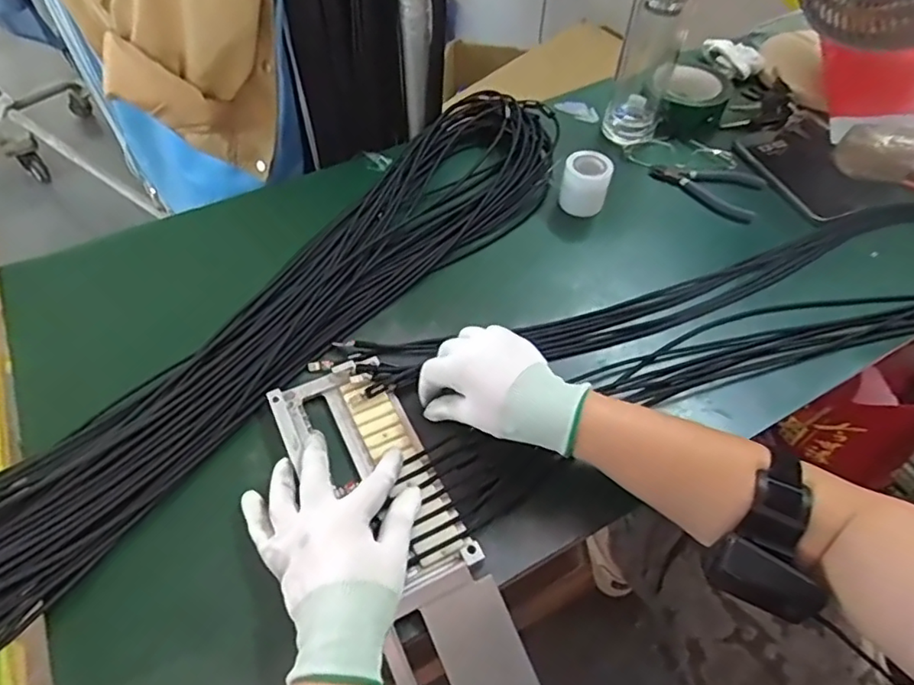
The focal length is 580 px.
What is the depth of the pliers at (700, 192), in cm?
68.2
